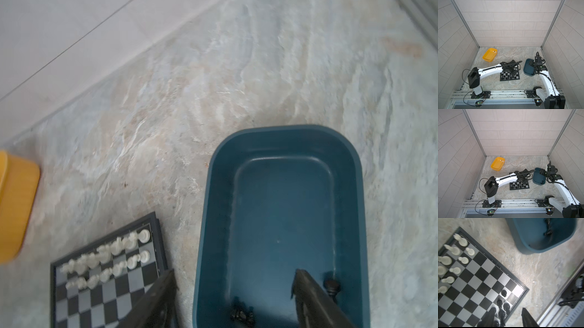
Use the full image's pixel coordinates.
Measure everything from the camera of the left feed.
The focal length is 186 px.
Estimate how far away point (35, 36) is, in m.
0.383
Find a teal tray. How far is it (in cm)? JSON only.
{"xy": [282, 202], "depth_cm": 25.8}
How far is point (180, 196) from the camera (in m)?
0.319
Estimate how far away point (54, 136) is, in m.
0.482
